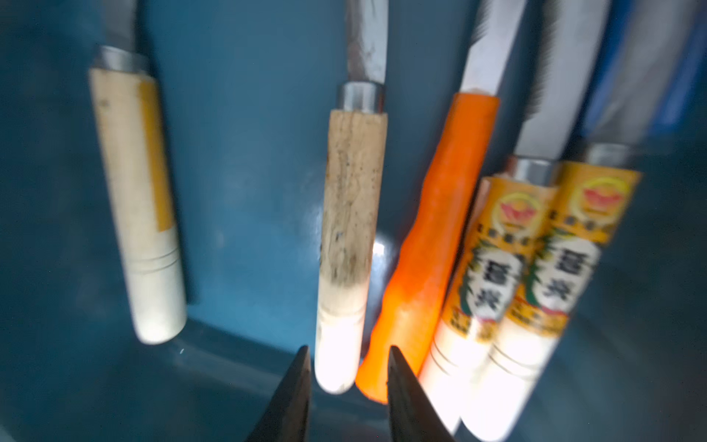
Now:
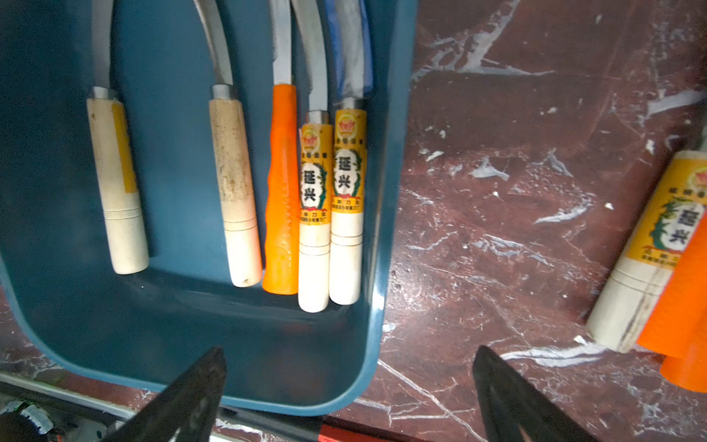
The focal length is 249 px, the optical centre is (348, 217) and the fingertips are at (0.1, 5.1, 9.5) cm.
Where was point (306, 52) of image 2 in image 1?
[547, 35]
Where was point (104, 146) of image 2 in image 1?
[125, 158]
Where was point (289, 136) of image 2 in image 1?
[466, 189]
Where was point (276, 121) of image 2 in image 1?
[446, 158]
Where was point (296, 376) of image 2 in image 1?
out of view
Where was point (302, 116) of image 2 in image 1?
[496, 157]
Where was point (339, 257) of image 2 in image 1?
[499, 387]
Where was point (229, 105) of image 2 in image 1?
[377, 125]
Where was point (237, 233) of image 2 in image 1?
[344, 328]
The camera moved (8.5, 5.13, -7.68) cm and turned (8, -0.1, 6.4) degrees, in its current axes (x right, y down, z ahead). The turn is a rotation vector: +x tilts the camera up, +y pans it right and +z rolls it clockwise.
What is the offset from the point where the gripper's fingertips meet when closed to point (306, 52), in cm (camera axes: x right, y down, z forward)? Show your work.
Match in image 1: (547, 35)
Lens distortion: small
Corrected for the turn = (547, 35) rotated by (-8, 0.1, -6.4) degrees = (512, 65)
Parallax in x = 512 - 306 = 206 px
Pixels from centre = 512 - 348 = 164 px
Depth = (focal length * move right - pixels from centre * move ahead) / parallax = (249 * 8.5 - 164 * (-7.68)) / 206 = (2116.5 - (-1259.52)) / 206 = 3376.02 / 206 = 16.4 cm
Right of the camera: about -2.8 cm
Down from the camera: about -10.2 cm
From the fingertips = (right, down, depth) - fingertips = (-2.8, -10.2, 16.4) - (0.1, 5.1, 9.5) = (-2.9, -15.3, 6.9) cm
If I closed now, would that point be between the fingertips? no
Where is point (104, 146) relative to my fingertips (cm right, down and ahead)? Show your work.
Match in image 1: (125, 158)
Lens distortion: small
Corrected for the turn = (125, 158) rotated by (-8, 0.1, -6.4) degrees = (126, 218)
Parallax in y = 218 - 146 = 72 px
Pixels from centre = 218 - 217 = 1 px
Depth = (focal length * move down - pixels from centre * move ahead) / parallax = (249 * 5.13 - 1 * (-7.68)) / 72 = (1277.37 - (-7.68)) / 72 = 1285.05 / 72 = 17.8 cm
Right of the camera: about -17.5 cm
Down from the camera: about -4.8 cm
From the fingertips = (right, down, depth) - fingertips = (-17.5, -4.8, 17.8) - (0.1, 5.1, 9.5) = (-17.6, -9.9, 8.3) cm
If I closed now, would that point be between the fingertips? no
